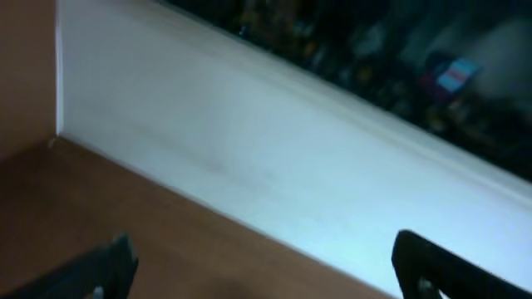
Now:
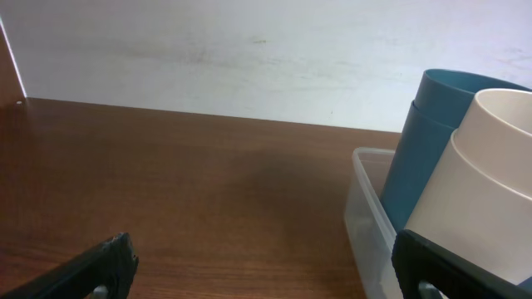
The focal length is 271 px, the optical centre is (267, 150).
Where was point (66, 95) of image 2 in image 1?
[94, 146]
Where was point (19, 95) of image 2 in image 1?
[54, 134]
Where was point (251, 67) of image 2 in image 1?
[259, 190]
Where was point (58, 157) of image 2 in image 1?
[63, 248]
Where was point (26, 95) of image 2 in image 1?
[58, 135]
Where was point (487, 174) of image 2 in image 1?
out of view
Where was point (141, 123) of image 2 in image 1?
[146, 209]
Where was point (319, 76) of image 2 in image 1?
[316, 219]
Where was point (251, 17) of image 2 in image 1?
[272, 157]
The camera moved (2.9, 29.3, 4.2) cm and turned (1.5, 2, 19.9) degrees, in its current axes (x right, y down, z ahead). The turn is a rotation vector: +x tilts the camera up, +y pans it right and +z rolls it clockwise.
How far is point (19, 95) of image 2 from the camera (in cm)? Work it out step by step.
Match in image 1: (54, 134)
Lens distortion: small
Corrected for the turn = (54, 134) rotated by (-1.5, -2, -19.9) degrees = (47, 218)
Parallax in y = 218 − 95 = 123 px
Pixels from centre = 218 − 150 = 68 px
Depth = (focal length × move down − pixels from centre × move ahead) ÷ parallax = (271 × 29.3 − 68 × 4.2) ÷ 123 = (7940.3 − 285.6) ÷ 123 = 7654.7 ÷ 123 = 62.2 cm
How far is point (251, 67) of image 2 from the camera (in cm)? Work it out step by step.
Match in image 1: (259, 190)
Lens distortion: small
Corrected for the turn = (259, 190) rotated by (-1.5, -2, -19.9) degrees = (265, 199)
Parallax in y = 199 − 67 = 132 px
Pixels from centre = 199 − 150 = 49 px
Depth = (focal length × move down − pixels from centre × move ahead) ÷ parallax = (271 × 29.3 − 49 × 4.2) ÷ 132 = (7940.3 − 205.8) ÷ 132 = 7734.5 ÷ 132 = 58.6 cm
